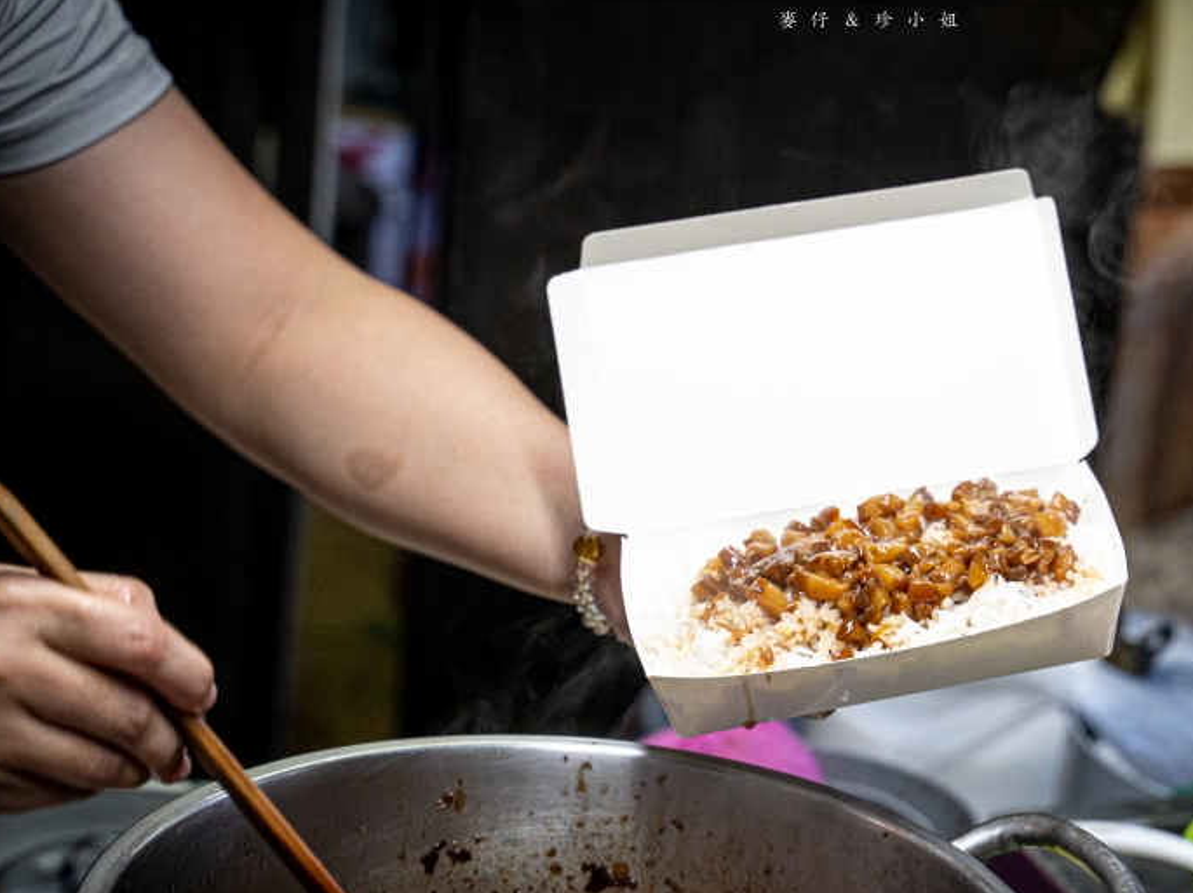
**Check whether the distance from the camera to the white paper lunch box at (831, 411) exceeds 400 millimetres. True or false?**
true

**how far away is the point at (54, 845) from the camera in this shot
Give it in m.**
around 0.94 metres

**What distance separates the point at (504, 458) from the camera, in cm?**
around 93 centimetres

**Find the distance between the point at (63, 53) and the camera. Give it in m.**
around 0.92 metres

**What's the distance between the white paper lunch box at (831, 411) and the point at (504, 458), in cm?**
around 13 centimetres

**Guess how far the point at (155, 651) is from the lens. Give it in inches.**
around 28 inches

